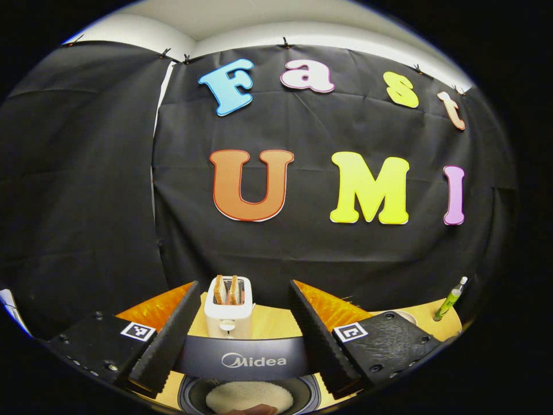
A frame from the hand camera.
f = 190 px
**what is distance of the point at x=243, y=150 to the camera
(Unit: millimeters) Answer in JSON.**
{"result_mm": 665}

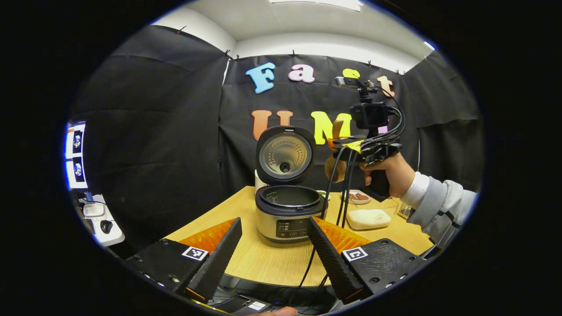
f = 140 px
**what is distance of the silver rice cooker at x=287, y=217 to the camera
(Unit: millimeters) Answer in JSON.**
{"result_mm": 334}

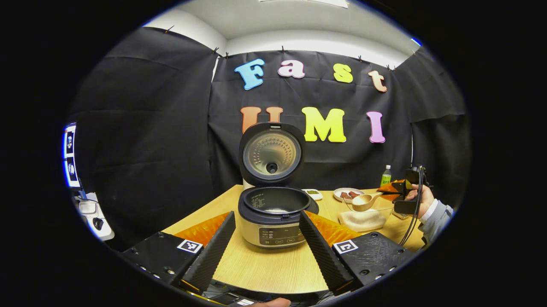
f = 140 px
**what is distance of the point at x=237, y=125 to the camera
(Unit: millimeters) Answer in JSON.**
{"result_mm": 979}

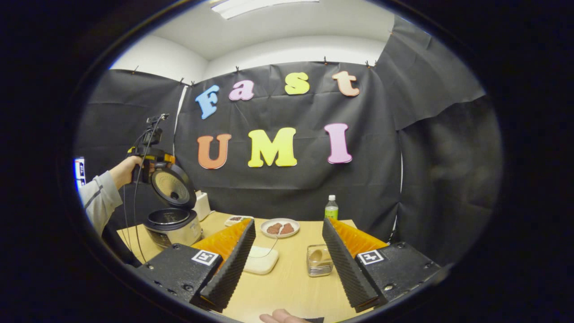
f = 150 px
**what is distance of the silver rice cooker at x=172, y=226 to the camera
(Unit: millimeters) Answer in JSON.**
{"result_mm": 344}

